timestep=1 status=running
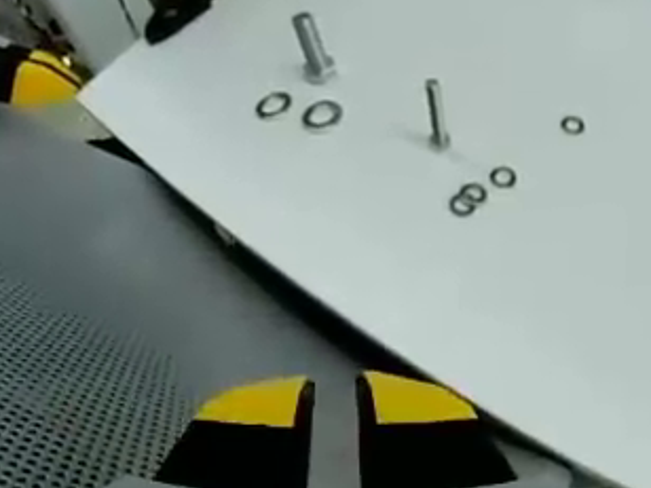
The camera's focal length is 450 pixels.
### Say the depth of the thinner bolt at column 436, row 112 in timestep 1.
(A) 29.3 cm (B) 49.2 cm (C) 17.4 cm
A

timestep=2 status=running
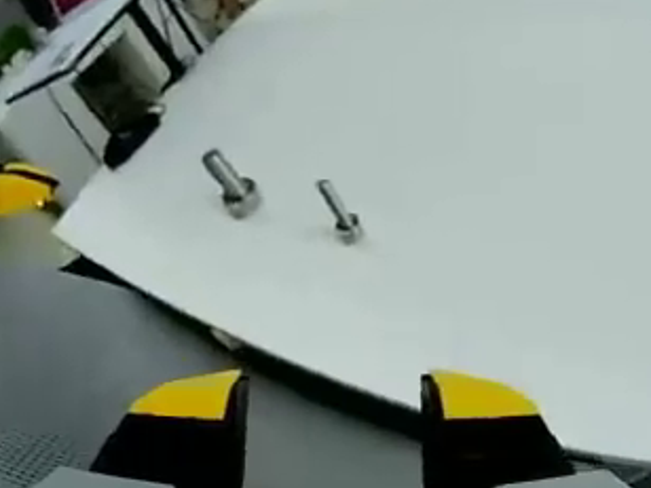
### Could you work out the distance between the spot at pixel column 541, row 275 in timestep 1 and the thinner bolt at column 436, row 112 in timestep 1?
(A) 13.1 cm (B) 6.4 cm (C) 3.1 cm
A

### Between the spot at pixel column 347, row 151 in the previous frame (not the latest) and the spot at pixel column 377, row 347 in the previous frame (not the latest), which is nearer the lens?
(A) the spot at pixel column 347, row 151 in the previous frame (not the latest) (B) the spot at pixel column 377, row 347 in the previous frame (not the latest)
B

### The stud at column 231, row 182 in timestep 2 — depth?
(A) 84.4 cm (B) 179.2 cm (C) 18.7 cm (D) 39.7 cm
D

